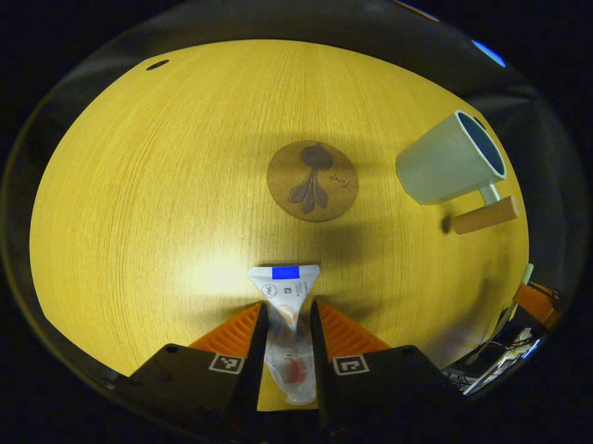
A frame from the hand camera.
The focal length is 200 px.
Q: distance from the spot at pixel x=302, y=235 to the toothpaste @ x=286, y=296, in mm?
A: approx. 60mm
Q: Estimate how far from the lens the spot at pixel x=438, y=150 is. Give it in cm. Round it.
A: approx. 13cm
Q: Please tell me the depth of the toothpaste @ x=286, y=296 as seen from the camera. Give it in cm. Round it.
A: approx. 14cm
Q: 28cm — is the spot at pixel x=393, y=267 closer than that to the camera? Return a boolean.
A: true
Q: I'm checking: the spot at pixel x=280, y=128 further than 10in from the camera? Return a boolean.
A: false
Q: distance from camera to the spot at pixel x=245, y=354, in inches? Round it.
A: approx. 3in
